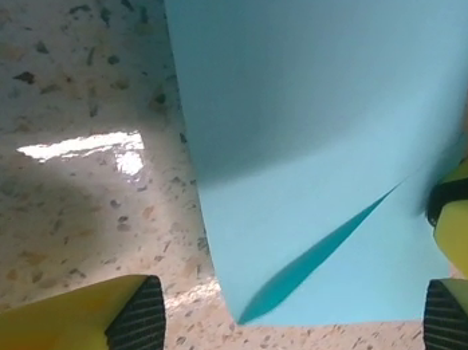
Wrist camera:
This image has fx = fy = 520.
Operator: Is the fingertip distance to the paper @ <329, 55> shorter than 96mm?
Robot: Yes.
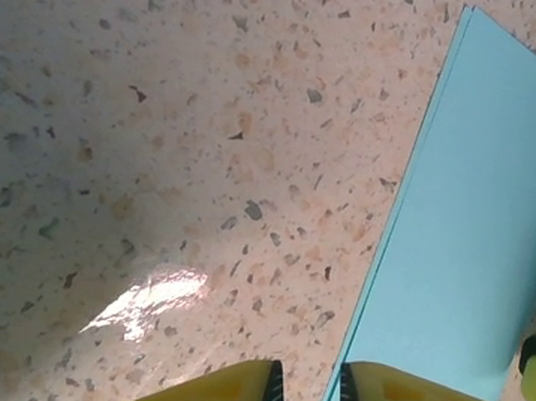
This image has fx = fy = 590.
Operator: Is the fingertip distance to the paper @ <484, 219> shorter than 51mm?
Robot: No.
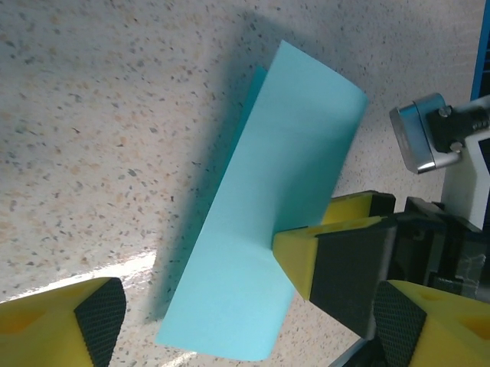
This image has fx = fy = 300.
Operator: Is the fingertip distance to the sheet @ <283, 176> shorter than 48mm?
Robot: No.
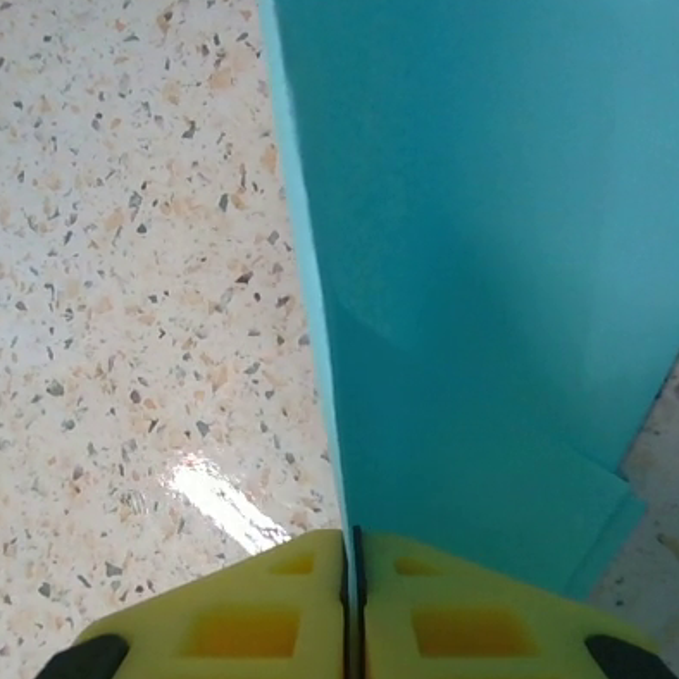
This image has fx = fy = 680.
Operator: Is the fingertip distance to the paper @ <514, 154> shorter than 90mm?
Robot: Yes.
